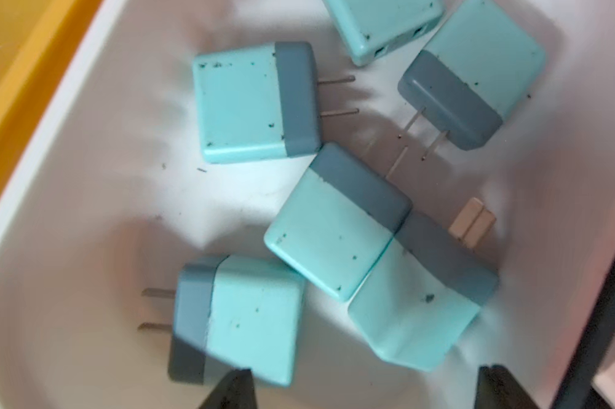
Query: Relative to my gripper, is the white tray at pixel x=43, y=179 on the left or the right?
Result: left
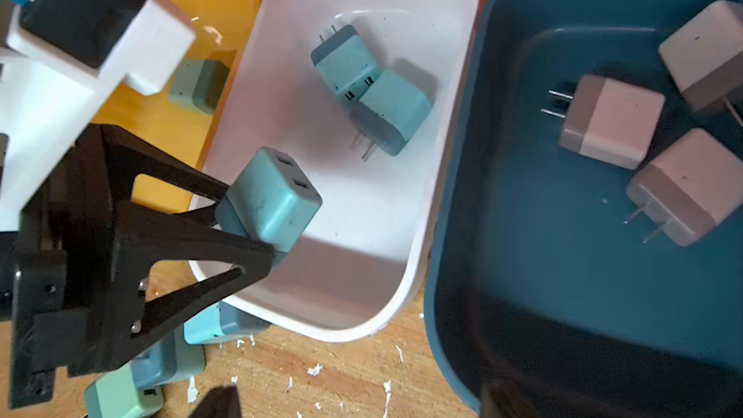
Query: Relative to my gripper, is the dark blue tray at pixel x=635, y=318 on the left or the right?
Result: right
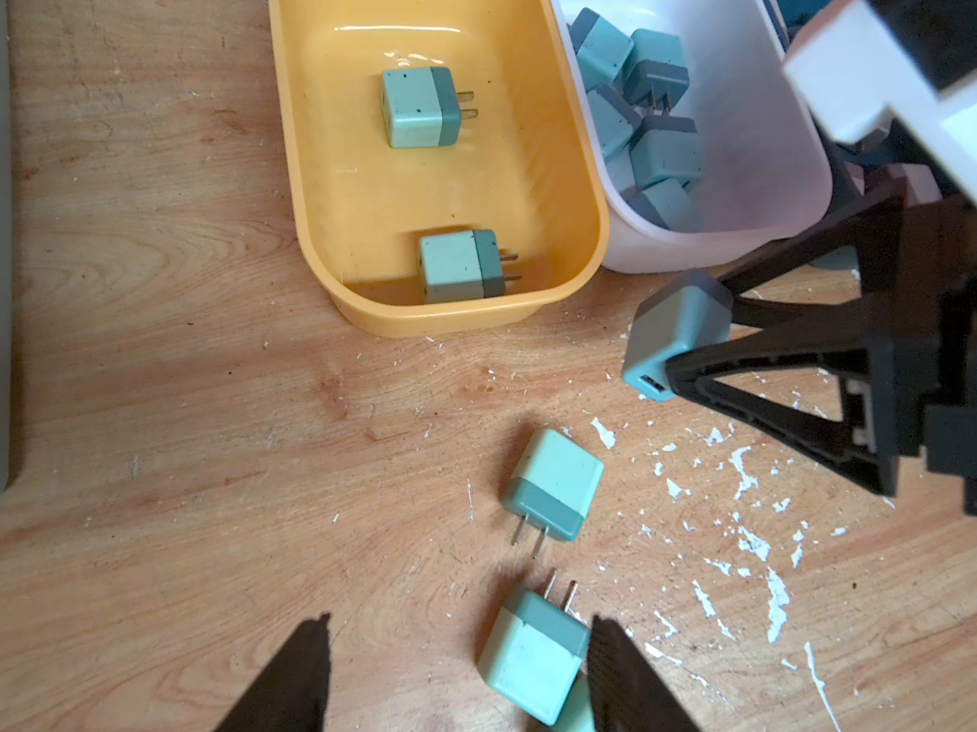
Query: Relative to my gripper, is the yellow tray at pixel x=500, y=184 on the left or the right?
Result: right
